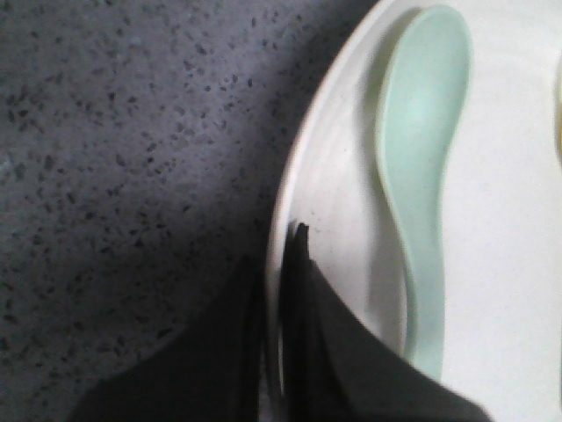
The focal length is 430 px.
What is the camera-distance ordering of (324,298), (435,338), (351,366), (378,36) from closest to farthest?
(351,366), (324,298), (378,36), (435,338)

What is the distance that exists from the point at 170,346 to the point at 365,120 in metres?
0.12

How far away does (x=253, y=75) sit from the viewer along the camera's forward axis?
0.14m

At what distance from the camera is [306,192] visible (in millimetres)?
156

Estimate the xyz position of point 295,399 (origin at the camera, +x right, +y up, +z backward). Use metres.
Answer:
(0.003, -0.046, -0.095)

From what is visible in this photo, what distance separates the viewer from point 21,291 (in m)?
0.11

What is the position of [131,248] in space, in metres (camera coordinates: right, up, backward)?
(-0.043, -0.016, -0.124)

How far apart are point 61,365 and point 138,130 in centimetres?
6.7

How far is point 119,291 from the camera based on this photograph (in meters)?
0.12

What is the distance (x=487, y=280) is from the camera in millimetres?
199

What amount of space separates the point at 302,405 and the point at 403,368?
0.02 meters

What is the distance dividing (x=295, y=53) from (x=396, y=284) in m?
0.10

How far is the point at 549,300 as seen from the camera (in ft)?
0.69

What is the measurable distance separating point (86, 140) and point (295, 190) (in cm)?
6.8

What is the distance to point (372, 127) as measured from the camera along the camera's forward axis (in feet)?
0.57

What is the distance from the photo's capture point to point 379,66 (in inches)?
6.58

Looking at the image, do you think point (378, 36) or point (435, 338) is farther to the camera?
point (435, 338)

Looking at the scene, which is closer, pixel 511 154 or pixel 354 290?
pixel 354 290

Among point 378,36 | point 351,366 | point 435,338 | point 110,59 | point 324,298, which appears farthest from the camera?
point 435,338

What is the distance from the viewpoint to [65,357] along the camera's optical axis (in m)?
0.12

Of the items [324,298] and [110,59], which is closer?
[324,298]

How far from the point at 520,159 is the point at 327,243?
0.364 feet

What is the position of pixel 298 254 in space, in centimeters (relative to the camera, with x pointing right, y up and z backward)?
(0.5, -1.9, -12.8)
